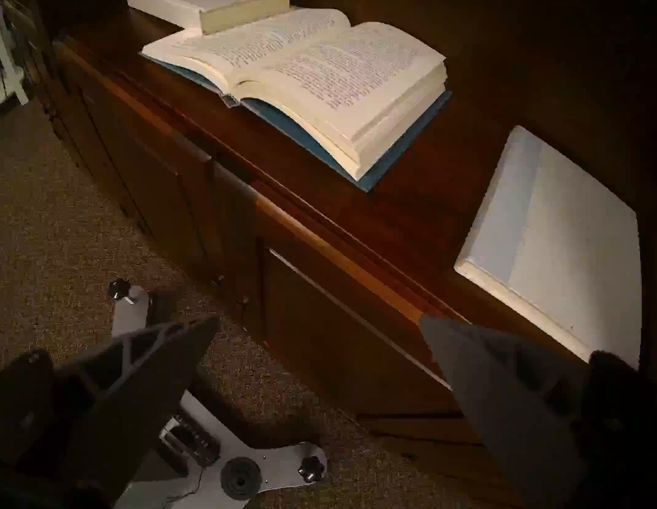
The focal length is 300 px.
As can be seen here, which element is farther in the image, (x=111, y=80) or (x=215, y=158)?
(x=111, y=80)

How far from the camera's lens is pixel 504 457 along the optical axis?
0.222 feet

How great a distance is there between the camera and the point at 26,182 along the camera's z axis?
1011mm

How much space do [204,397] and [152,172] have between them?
0.685 m

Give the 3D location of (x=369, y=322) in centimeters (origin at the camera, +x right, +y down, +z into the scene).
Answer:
(4.0, 6.6, 29.1)

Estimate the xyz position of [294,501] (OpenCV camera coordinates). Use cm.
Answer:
(-8.8, 66.6, 73.9)

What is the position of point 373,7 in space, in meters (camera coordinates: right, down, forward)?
(0.062, -0.331, 0.356)

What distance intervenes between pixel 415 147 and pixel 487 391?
0.929 feet

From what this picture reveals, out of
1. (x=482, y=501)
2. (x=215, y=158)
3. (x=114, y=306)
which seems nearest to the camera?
(x=215, y=158)

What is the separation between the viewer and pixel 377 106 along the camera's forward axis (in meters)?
0.261

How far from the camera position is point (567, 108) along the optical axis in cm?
30.4

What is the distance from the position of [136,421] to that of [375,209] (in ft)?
0.756

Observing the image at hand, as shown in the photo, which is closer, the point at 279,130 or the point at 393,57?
the point at 279,130

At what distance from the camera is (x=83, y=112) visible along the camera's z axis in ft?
1.459

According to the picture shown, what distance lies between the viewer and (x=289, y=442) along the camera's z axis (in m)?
0.809

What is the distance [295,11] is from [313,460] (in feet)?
2.838

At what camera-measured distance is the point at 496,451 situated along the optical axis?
0.071 metres

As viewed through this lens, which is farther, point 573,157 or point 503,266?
point 573,157

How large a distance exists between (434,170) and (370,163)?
0.074 m

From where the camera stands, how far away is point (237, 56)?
279 millimetres

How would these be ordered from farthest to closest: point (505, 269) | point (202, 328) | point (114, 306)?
point (114, 306), point (505, 269), point (202, 328)

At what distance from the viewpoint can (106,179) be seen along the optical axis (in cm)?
71.4

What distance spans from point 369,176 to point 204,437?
74.9 centimetres
